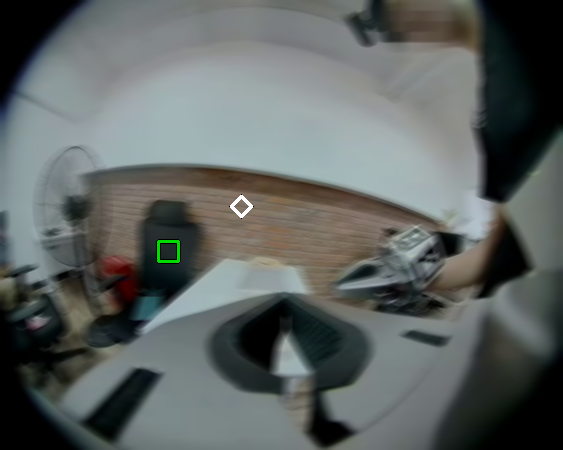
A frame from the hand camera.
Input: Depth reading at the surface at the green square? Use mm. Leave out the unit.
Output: 769
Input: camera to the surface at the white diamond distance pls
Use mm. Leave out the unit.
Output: 984
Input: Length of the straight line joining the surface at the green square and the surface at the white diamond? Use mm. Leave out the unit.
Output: 633
